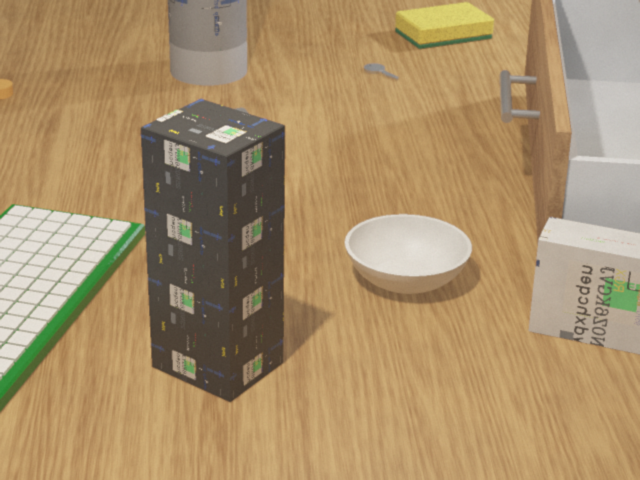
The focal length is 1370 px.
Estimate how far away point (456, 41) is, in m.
1.663
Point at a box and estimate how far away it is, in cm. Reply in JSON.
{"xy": [215, 245], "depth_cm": 94.8}
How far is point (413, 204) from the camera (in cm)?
129.0
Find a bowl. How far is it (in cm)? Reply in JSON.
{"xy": [408, 252], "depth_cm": 119.3}
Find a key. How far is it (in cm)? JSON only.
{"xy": [378, 70], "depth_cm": 157.7}
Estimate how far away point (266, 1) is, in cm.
179.1
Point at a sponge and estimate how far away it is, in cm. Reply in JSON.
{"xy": [444, 25], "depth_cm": 164.7}
